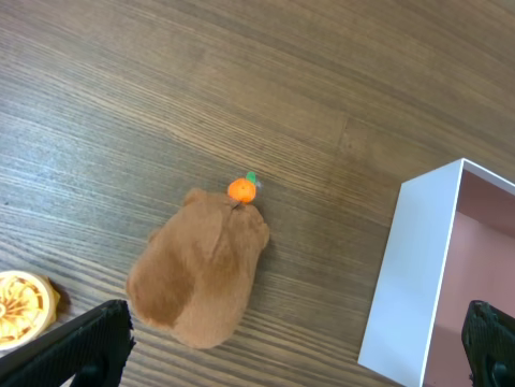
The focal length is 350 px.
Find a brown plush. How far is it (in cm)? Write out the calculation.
Location: (189, 281)
Edge pixels: (167, 329), (235, 201)
Span in pixels = sqrt((235 - 167)^2 + (329 - 201)^2) = 145 px
Physical span ≈ 9.9 cm
Distance from the camera = focal length * physical span / span in pixels = 350 * 9.9 / 145 = 23.9 cm
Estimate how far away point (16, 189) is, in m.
0.27
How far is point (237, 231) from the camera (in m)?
0.25
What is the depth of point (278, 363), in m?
0.30
